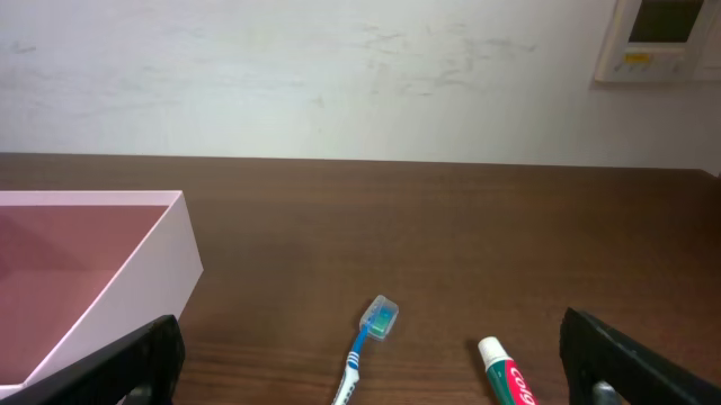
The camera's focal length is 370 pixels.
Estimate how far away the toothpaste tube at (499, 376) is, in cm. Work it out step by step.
Physical span ≈ 2.2 cm
Endpoints: (489, 383), (516, 367)
Apparent span = sqrt((516 - 489)^2 + (383 - 367)^2) = 31 px
Distance from the camera = focal length * physical span / apparent span = 370 * 2.2 / 31 = 26.3 cm
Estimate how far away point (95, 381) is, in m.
0.063
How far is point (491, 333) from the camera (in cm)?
31.0
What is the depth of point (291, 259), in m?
0.396
